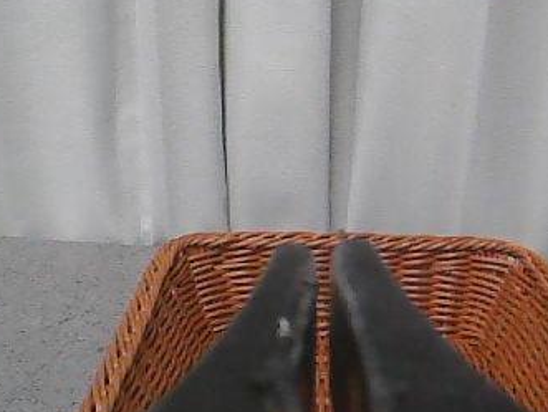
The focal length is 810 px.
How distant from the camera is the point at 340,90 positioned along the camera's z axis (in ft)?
2.057

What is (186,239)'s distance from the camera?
20.99 inches

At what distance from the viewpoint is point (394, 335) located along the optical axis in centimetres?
8.6

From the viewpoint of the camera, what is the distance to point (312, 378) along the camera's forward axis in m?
0.077

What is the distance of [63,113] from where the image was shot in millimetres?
655

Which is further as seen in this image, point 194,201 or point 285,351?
point 194,201

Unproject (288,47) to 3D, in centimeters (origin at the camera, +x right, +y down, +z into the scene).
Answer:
(1.1, -11.7, 59.6)

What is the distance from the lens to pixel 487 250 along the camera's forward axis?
525 mm

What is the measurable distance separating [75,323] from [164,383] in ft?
0.494

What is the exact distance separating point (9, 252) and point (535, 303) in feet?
1.352

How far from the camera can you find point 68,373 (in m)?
0.516

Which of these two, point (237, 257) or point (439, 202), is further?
point (439, 202)

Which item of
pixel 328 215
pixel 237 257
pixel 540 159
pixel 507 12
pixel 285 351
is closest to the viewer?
pixel 285 351

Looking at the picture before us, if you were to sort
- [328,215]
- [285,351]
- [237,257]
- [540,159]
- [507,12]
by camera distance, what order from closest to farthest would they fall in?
[285,351] < [237,257] < [507,12] < [540,159] < [328,215]

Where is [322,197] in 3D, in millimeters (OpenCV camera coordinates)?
(38, -6, 647)

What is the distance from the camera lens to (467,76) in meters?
0.595

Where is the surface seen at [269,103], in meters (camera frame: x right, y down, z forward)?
(-0.004, -0.078, 0.615)

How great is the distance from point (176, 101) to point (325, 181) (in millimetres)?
131

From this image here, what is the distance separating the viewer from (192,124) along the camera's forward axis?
63.0cm

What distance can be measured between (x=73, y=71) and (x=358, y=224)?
0.255 m

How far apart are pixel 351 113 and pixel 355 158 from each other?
35 millimetres

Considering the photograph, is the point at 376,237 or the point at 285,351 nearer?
the point at 285,351

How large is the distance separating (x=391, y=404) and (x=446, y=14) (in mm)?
543
